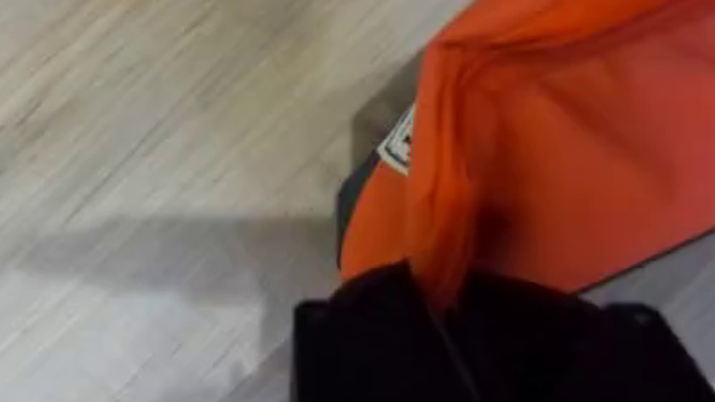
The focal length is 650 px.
farther from lens, the point at <33, 174> or the point at <681, 254>: The point at <681, 254>.
true distance the point at <33, 174> to the point at <181, 333>: 3.3 inches.
Euclidean the point at <647, 288>–the point at <681, 254>: 0.8 inches.
the point at <231, 395> → the point at <90, 349> length: 2.2 inches.
camera range to the point at <647, 288>: 10.8 inches.
measured depth of the point at <231, 395>: 9.5 inches.
camera range to the point at <218, 183>: 9.9 inches.
the point at <90, 349> depth estimate: 9.3 inches.
